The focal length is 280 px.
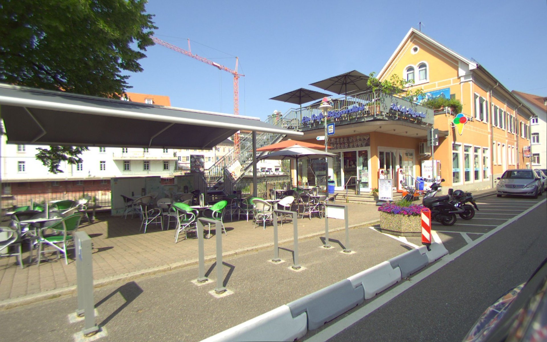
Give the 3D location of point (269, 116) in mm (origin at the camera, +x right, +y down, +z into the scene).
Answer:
(-14, -3234, 18698)

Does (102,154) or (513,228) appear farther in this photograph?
(102,154)

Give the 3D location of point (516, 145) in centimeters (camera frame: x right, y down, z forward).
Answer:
(2613, -232, 3002)

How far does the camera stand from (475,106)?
1997cm

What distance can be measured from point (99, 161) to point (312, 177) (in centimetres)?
4920

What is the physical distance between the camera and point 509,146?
2749cm

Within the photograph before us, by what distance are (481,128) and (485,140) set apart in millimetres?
1244

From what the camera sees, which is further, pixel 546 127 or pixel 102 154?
pixel 102 154

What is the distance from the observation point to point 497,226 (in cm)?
752

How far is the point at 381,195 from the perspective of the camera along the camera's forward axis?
41.0ft

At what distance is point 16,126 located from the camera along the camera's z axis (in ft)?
25.4

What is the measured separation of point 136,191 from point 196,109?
4.43 metres

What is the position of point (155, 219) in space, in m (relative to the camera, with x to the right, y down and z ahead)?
(-3.91, 1.71, 9.64)

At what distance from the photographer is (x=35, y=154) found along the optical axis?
35.6 feet

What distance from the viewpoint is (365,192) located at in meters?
14.3

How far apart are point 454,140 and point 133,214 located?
17.6 meters

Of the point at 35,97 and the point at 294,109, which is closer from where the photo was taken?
the point at 35,97

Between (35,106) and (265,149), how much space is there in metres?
10.8

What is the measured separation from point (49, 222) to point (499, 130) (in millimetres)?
31799

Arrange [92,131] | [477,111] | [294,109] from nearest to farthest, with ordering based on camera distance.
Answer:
1. [92,131]
2. [294,109]
3. [477,111]

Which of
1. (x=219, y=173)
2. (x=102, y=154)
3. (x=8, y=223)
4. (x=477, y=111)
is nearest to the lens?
(x=8, y=223)

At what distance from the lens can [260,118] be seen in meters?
10.2

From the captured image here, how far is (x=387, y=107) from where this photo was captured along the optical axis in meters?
13.3
